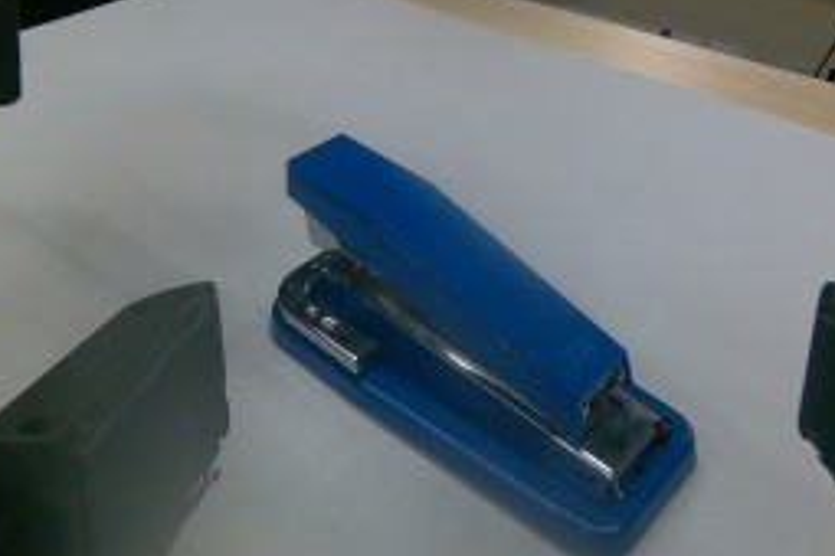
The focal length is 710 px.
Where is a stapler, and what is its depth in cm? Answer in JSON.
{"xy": [417, 315], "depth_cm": 20.2}
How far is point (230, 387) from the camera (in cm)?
21.8
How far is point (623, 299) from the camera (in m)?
0.244
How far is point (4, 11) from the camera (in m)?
0.124
